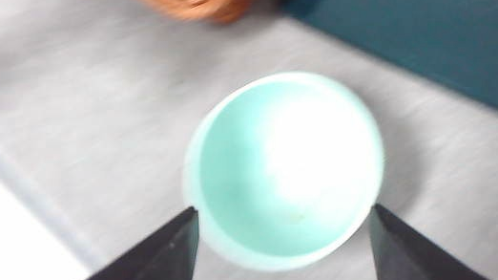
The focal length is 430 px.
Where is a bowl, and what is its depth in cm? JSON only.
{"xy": [281, 183], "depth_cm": 31.6}
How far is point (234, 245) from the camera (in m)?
0.253
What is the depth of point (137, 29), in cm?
40.9
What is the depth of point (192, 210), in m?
0.119
